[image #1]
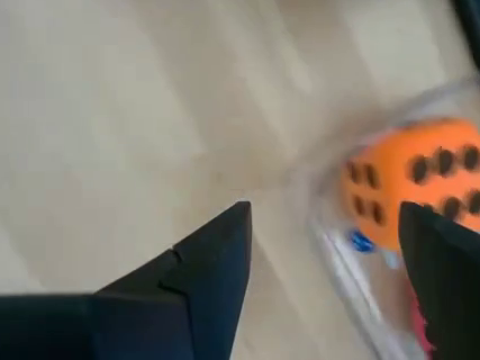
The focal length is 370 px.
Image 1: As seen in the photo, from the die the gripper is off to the left.
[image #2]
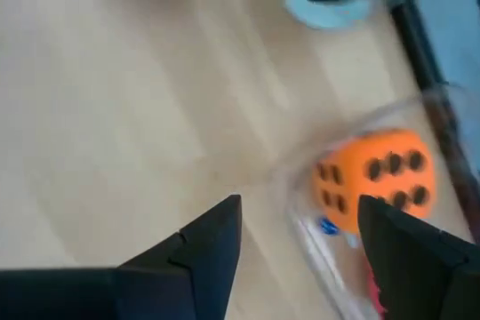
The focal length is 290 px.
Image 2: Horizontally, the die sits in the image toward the right.
